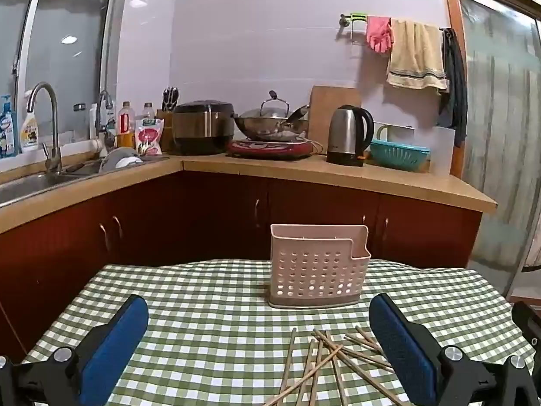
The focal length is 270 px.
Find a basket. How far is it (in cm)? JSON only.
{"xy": [318, 262], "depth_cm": 44.5}
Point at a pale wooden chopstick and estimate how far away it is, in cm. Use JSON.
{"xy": [270, 404], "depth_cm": 27.9}
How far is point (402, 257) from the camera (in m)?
0.781
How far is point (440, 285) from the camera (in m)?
0.527
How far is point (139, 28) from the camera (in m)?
1.154
